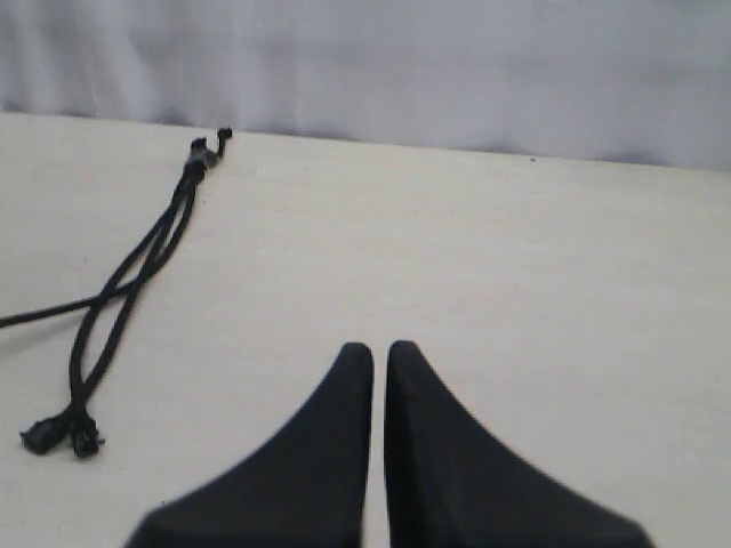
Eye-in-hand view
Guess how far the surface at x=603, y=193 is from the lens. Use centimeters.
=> 63.2 cm
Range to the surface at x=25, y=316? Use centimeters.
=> 38.4 cm
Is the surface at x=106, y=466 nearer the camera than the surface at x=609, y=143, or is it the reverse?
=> the surface at x=106, y=466
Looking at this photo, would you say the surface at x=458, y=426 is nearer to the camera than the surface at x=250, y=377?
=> yes
